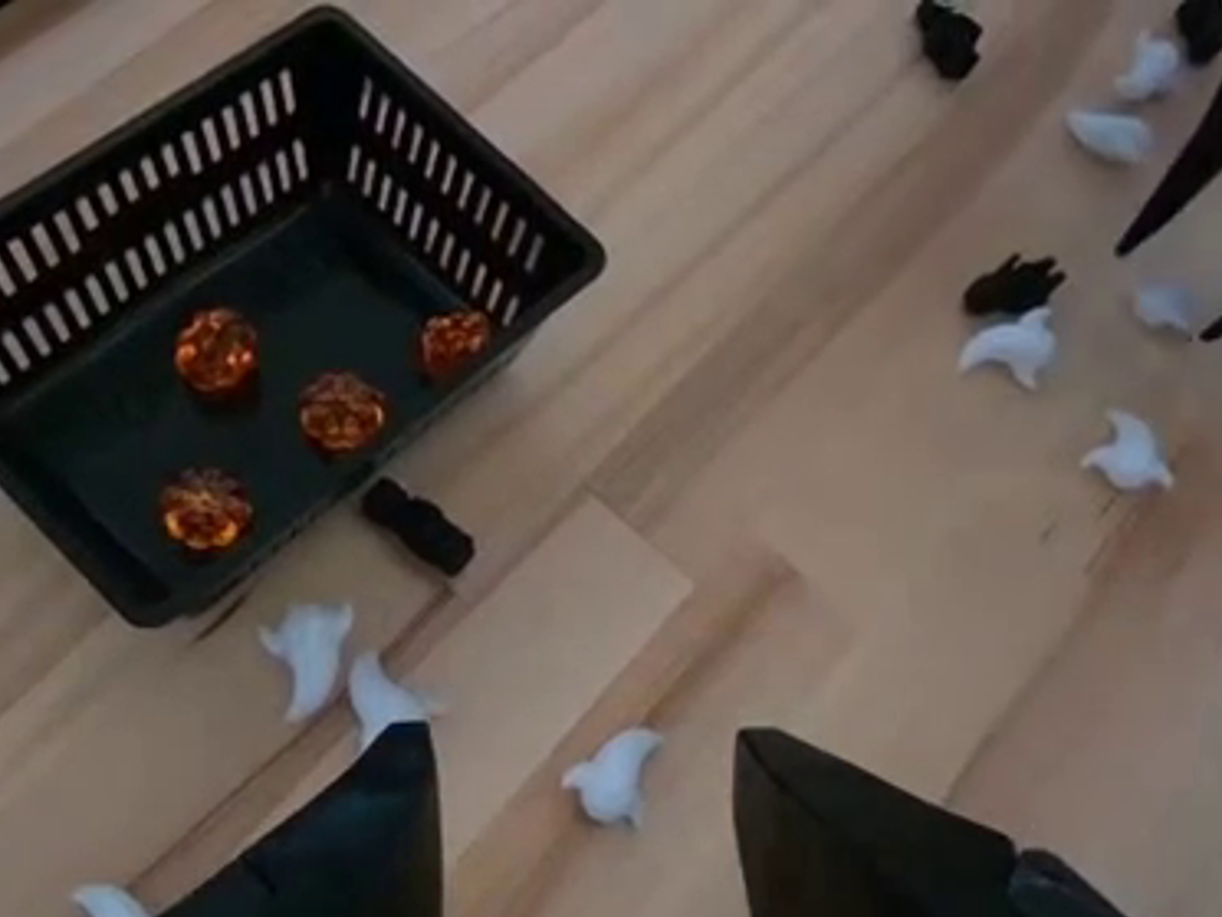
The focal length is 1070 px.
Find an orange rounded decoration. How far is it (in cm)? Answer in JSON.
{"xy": [215, 346], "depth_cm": 30.3}
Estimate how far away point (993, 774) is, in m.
0.31
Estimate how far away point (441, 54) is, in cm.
36.9
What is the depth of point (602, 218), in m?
0.35
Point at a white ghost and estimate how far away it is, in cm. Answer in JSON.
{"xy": [300, 642], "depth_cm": 28.6}
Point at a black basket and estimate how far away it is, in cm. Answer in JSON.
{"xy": [300, 198], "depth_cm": 33.5}
